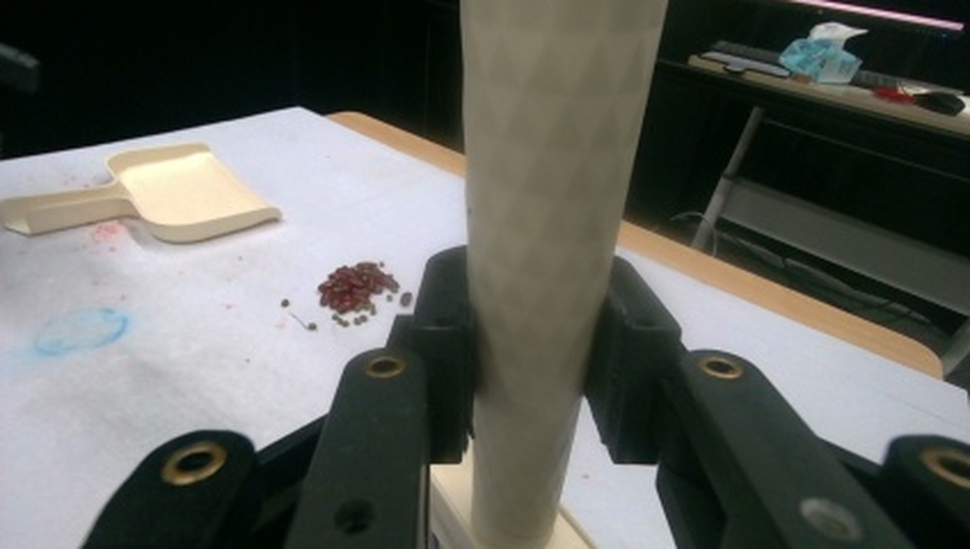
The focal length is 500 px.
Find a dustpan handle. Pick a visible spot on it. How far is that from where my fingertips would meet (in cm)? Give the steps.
Where the fingertips would meet: at (523, 303), depth ≈ 11.2 cm
Dustpan handle: at (37, 213), depth ≈ 39.1 cm
Forward = object depth - fingertip depth = 39.1 - 11.2 = 27.9 cm
Right of the fingertips ≈ -36.2 cm
Down from the fingertips ≈ -5.4 cm
Straight-line distance = sqrt(forward^2 + right^2 + down^2) = sqrt(27.9^2 + (-36.2)^2 + (-5.4)^2) = 46.0 cm
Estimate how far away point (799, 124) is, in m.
1.429
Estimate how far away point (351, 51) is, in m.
1.526
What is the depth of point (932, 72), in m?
1.328
